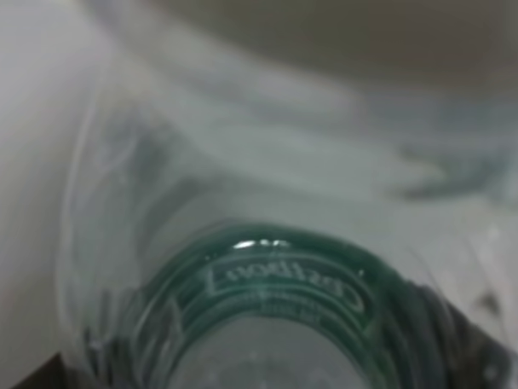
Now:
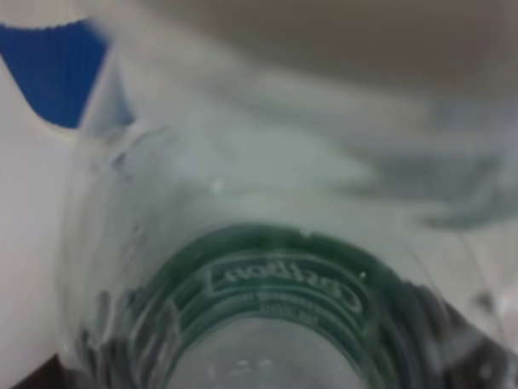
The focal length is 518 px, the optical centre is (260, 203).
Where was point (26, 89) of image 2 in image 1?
out of view
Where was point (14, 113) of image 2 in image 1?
out of view
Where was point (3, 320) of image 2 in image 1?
out of view
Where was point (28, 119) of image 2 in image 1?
out of view
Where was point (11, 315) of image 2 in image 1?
out of view
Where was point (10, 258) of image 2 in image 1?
out of view
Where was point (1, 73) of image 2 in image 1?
out of view
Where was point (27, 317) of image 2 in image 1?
out of view
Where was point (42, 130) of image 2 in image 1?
out of view
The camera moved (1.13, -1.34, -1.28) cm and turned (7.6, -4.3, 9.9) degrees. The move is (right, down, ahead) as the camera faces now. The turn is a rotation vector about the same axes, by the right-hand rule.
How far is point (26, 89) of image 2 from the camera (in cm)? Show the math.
Same point in image 1: out of view, so can't triangulate
Depth ≈ 25.2 cm
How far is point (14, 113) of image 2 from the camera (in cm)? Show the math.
Same point in image 1: out of view, so can't triangulate
Depth ≈ 28.2 cm
